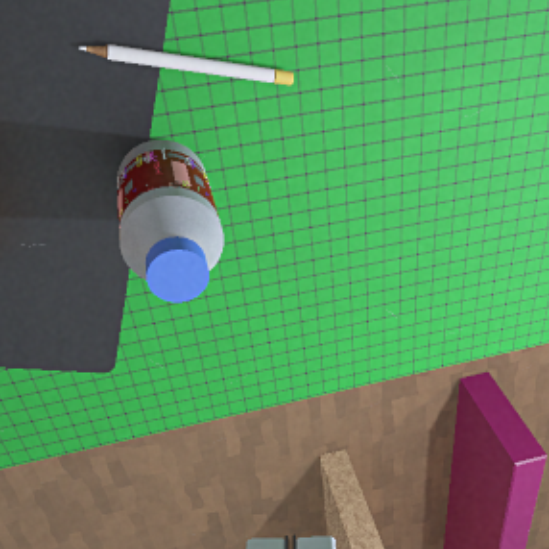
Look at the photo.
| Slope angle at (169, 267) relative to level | 0° |
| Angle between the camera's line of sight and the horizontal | 56° |
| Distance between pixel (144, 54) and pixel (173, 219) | 99 millimeters |
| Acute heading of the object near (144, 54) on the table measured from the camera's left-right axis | 10° |
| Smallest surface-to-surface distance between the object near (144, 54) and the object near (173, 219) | 42 millimeters |
